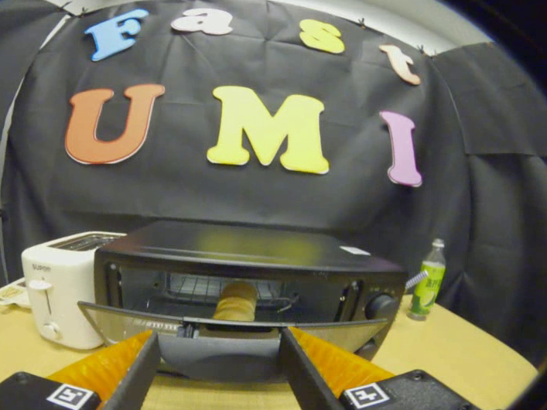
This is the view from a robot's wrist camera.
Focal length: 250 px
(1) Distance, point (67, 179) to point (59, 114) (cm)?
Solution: Best guess: 28.4 cm.
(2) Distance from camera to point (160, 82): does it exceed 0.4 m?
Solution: yes
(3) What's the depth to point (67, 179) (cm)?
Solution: Looks like 53.9 cm.
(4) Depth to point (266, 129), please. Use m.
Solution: 0.705 m, roughly.
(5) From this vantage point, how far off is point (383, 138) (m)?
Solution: About 0.776 m.
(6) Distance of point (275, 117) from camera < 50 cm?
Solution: no
